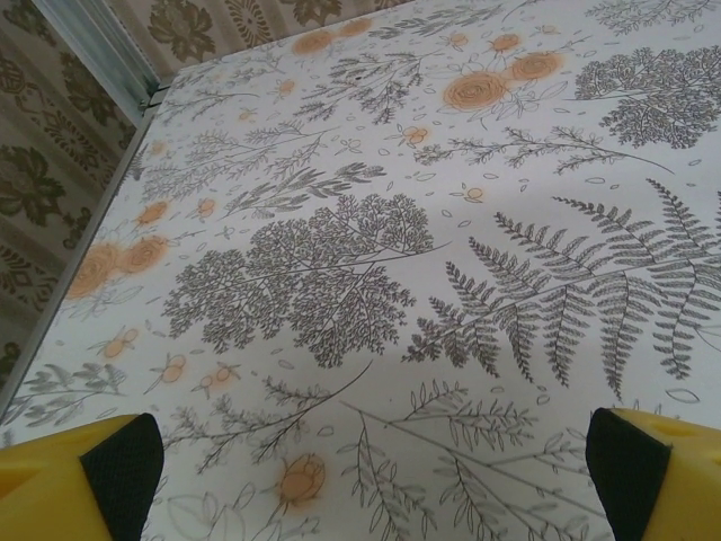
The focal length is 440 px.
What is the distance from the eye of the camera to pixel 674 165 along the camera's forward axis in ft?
0.69

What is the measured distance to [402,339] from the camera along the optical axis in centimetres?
19.7

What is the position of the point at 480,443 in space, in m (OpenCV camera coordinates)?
(0.043, 0.064, 0.163)

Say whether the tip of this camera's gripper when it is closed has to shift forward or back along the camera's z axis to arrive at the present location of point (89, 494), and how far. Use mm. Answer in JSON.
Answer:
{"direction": "back", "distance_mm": 21}

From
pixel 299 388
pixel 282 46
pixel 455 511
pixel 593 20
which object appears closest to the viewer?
pixel 455 511

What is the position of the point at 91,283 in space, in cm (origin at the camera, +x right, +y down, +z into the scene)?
(-17.8, 0.8, 28.4)

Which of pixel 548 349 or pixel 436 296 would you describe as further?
pixel 436 296

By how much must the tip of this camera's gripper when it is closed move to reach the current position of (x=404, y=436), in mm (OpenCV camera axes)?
(14, 31, 78)

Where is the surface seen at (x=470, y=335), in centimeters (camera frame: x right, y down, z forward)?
(4.6, 2.8, 18.9)

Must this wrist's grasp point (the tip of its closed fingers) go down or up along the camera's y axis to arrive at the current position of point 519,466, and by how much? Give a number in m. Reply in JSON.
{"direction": "down", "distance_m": 0.035}

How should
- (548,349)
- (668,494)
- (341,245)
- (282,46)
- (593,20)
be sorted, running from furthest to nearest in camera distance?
(282,46)
(593,20)
(341,245)
(548,349)
(668,494)

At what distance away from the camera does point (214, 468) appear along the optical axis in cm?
18.7

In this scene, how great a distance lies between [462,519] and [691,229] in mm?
154

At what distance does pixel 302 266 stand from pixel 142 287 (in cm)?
10.7

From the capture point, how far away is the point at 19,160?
0.36 meters

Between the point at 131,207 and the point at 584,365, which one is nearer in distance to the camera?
the point at 584,365

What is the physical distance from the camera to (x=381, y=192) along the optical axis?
25.6cm

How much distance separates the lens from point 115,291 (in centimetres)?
27.3

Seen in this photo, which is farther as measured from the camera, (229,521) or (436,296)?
(436,296)

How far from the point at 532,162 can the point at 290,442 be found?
18.6 cm

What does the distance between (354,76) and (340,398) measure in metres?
0.26

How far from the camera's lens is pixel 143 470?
0.09 meters

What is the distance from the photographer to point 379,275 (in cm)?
22.1

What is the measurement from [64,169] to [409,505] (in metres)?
0.41

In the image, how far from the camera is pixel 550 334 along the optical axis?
0.18 meters

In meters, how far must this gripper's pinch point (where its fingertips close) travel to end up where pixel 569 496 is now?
0.09

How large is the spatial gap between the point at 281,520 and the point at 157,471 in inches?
3.60
